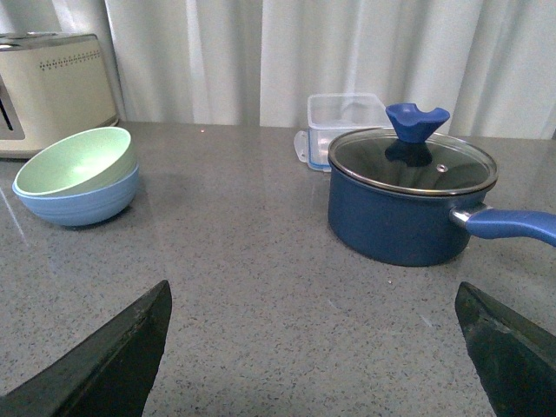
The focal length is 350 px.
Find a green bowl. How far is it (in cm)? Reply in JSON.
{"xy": [88, 161], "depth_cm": 44.8}
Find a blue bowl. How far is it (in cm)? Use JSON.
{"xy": [91, 208], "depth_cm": 37.2}
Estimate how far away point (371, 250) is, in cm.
34.6
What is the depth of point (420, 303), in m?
0.301
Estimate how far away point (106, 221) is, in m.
0.415
